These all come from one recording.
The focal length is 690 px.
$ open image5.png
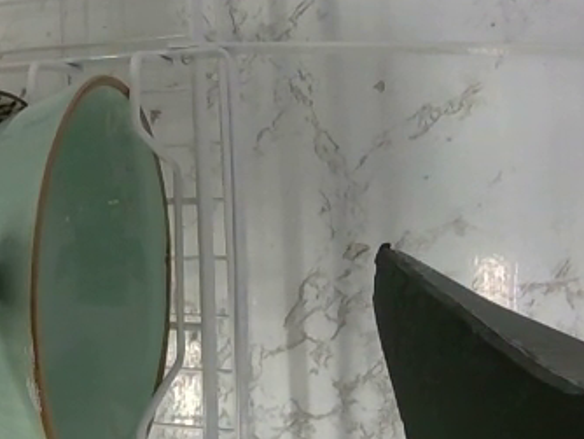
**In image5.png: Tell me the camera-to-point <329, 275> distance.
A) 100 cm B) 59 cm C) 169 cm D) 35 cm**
D

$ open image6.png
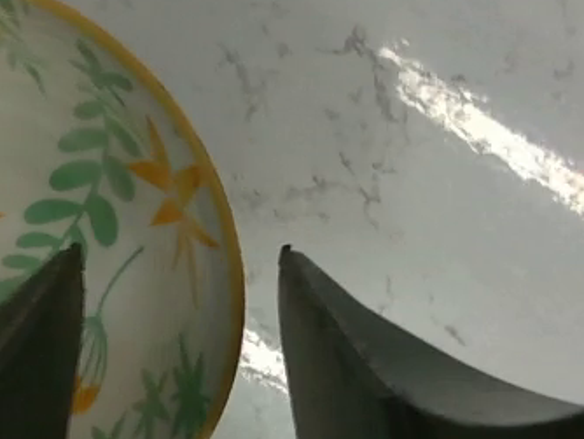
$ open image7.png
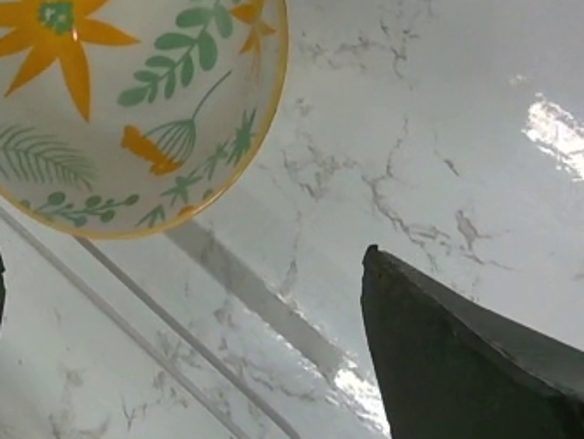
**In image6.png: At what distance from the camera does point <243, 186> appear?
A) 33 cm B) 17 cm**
B

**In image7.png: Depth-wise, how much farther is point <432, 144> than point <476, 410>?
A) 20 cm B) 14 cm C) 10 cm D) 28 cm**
B

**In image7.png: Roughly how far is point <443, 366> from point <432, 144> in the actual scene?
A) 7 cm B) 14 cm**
B

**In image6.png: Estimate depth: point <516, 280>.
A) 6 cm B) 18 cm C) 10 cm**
B

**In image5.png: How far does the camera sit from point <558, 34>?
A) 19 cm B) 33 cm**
B

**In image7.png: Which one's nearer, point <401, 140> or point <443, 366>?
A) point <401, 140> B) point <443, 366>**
B

